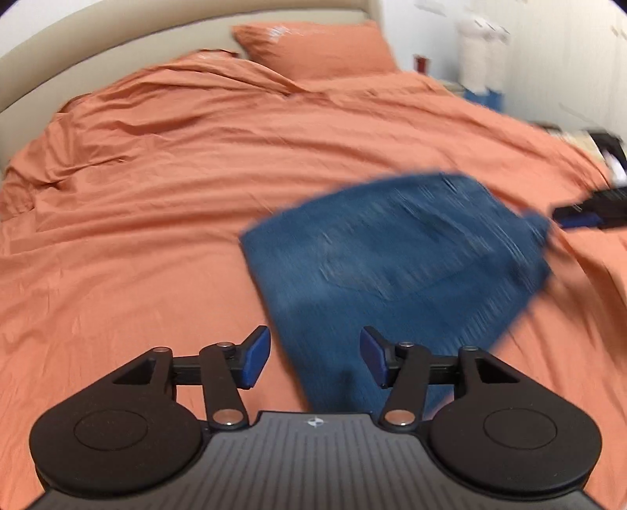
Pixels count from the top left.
[request] How far is the point at column 453, row 122 from me, looking through this camera? I need it in cm. Round it. Tell me briefly.
[reply] Approximately 60cm.
[request] Which one is less deep in the scene, the point at column 537, row 199 or the point at column 113, row 442? Tell me briefly.
[reply] The point at column 113, row 442, I think.
[request] Estimate depth: the point at column 464, row 124. I need it in cm. Round it. Tell me briefly.
[reply] Roughly 59cm.
[request] Please compare the point at column 117, row 378 and the point at column 439, row 461 and say which is nearer to the camera. Tell me briefly.
[reply] The point at column 439, row 461.
[request] the depth at the point at column 430, row 84? I need it in cm. Round it. Tell me briefly.
[reply] 91cm.
[request] Report the point-to-point distance between the point at column 537, row 199 and the point at column 439, row 461. I need it in cm. Round it. Tell me briefly.
[reply] approx 51cm
[request] What distance is there between the point at column 113, row 442 and the point at column 117, row 378? I need it in cm. Round it. Tell me briefly.
[reply] Around 3cm, point to point.
